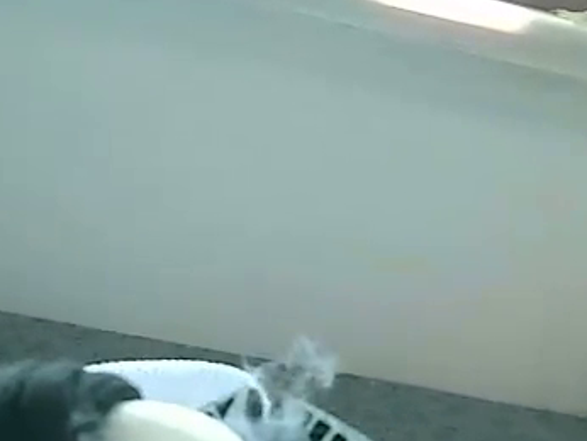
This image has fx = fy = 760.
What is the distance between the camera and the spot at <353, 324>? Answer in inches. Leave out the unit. 21.0
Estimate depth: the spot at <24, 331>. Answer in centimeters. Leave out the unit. 51.4
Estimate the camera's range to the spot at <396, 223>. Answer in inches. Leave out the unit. 19.8
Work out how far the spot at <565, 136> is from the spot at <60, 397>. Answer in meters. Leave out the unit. 0.436
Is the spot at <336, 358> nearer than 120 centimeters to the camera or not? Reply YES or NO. YES
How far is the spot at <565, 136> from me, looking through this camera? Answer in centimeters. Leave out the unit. 47.6
